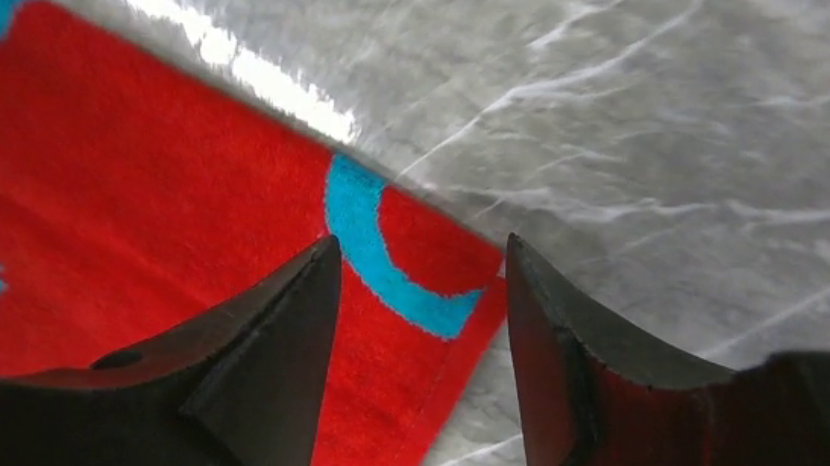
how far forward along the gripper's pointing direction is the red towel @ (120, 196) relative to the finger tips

45 mm

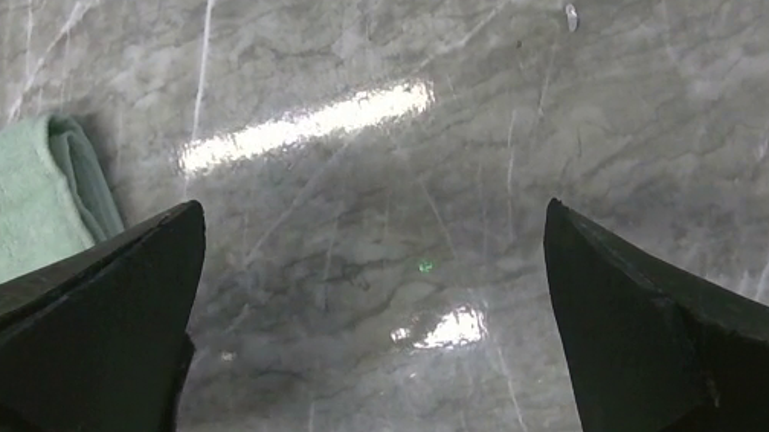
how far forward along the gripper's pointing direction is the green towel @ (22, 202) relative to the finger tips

87 mm

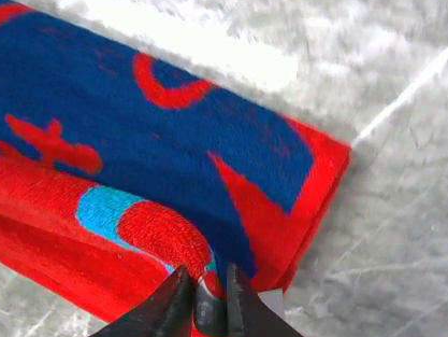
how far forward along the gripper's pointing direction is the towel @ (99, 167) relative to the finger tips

64 mm

